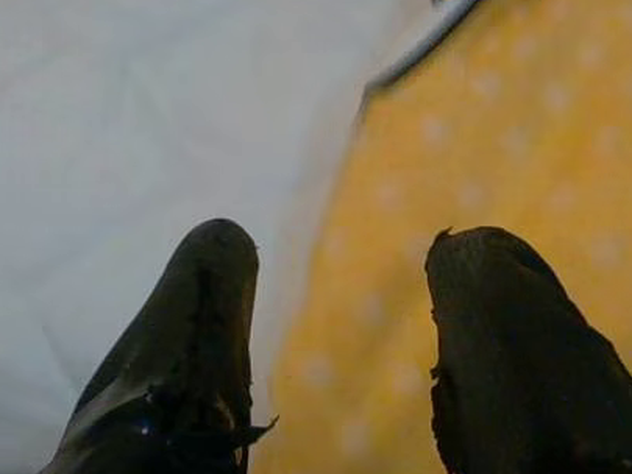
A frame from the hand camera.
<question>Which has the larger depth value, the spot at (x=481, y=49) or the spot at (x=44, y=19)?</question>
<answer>The spot at (x=44, y=19)</answer>
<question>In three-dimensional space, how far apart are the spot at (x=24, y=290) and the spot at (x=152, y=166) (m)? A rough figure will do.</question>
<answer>0.07 m</answer>
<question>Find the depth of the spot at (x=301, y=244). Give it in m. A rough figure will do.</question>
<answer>0.26 m</answer>
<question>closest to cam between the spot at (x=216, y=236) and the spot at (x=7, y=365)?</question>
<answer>The spot at (x=216, y=236)</answer>
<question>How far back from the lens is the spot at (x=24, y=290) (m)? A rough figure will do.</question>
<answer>0.26 m</answer>
